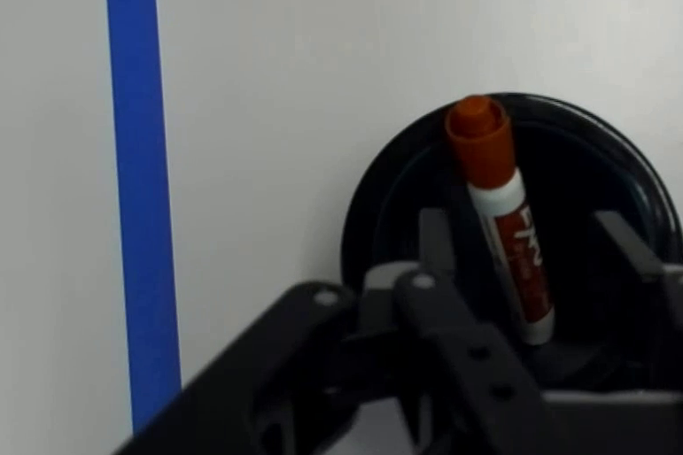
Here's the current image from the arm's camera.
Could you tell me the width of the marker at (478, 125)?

0.6 inches

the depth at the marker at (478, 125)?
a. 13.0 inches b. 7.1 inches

b

